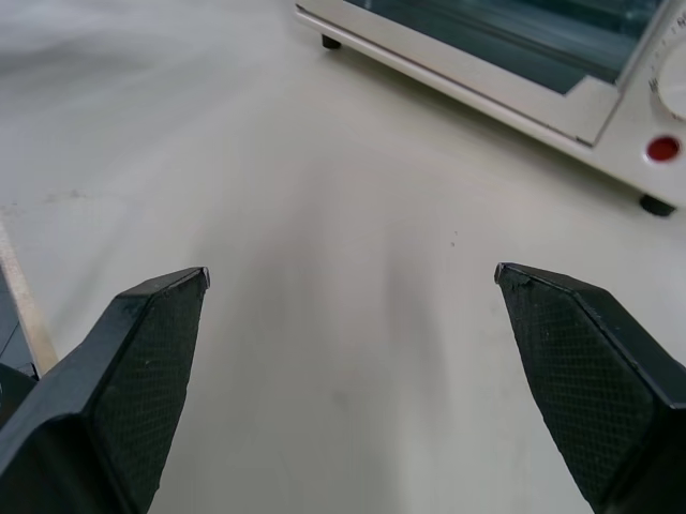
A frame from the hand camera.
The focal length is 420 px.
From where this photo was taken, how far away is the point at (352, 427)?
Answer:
~0.149 m
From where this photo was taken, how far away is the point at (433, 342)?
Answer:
~0.176 m
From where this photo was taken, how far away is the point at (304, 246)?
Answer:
~0.209 m
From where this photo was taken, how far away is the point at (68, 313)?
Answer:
~0.171 m
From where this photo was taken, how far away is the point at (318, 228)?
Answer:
~0.218 m
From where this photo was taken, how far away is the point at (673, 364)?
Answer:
~0.060 m
